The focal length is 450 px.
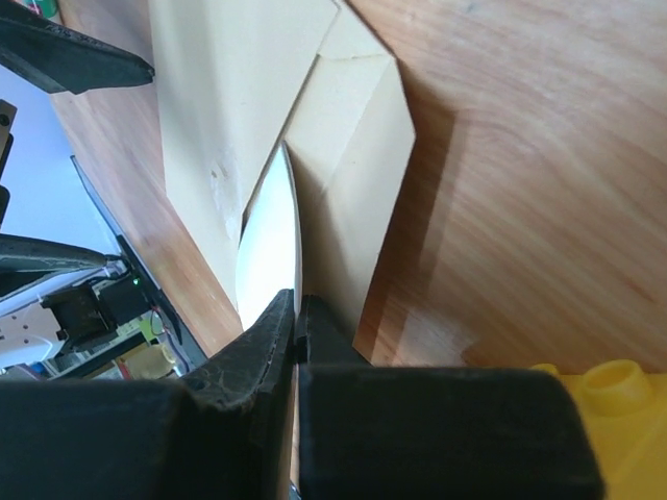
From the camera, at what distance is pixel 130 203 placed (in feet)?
1.51

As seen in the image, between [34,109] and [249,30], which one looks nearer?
[249,30]

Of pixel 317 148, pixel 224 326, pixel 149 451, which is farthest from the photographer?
pixel 224 326

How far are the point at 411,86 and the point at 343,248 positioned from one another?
0.165 ft

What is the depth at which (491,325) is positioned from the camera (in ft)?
0.34

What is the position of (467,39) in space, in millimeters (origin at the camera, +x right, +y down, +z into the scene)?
(22, -35, 74)

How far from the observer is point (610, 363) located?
0.08 meters

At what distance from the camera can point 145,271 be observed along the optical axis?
0.64 m

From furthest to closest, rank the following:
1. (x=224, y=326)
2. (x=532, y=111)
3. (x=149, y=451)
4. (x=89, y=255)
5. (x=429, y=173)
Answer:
(x=224, y=326)
(x=89, y=255)
(x=429, y=173)
(x=532, y=111)
(x=149, y=451)

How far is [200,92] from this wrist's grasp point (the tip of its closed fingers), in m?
0.09

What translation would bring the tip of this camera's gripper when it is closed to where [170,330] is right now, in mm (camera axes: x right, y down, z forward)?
(-237, 105, 521)

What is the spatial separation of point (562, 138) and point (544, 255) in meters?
0.02

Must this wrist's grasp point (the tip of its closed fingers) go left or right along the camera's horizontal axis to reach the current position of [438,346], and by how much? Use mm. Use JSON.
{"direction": "right", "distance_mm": 40}

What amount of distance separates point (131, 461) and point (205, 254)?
247 mm

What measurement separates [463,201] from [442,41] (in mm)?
31

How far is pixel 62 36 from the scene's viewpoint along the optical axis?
0.18 metres

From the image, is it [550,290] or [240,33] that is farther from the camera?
[240,33]

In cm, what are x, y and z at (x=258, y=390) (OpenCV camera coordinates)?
(-1.2, 2.2, 6.9)

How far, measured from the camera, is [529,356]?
0.10m

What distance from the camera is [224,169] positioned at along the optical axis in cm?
18.1

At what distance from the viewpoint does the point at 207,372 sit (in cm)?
8.0

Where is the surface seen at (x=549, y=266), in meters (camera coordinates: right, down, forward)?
(0.039, 0.003, 0.082)

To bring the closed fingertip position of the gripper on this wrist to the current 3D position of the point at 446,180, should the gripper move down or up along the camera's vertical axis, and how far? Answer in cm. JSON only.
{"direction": "up", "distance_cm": 3.1}

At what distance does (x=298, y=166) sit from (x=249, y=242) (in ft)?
0.17

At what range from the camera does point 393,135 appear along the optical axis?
9.5cm

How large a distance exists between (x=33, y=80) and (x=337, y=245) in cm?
19.7
